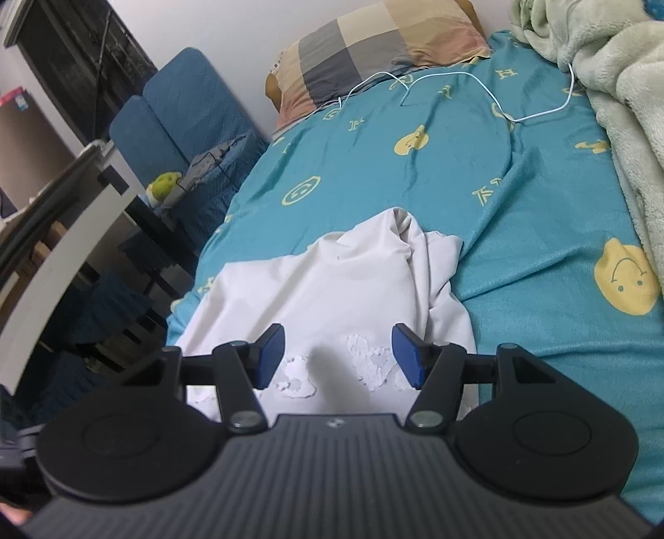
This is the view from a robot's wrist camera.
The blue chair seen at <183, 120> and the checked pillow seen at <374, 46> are 36.3in apart.
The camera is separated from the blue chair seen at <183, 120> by 47.0in.
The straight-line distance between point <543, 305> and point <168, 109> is 60.0in.
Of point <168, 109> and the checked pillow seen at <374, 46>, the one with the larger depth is point <168, 109>.
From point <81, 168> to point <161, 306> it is 38.8in.
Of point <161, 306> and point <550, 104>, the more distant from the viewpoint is point <161, 306>.
